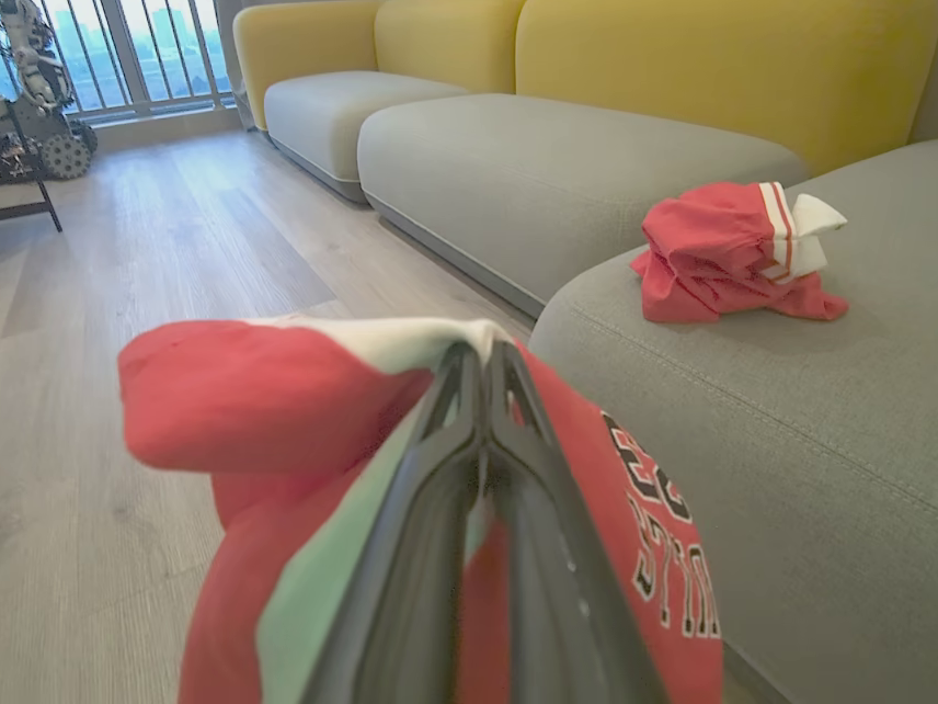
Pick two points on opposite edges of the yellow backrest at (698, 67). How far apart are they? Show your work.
Physical size ≈ 117.3 cm
Edges: (516, 67), (928, 67)
Size in the image = 928 − 516 = 412 px
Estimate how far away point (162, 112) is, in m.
3.242
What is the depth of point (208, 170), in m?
2.485
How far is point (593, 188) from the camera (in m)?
0.894
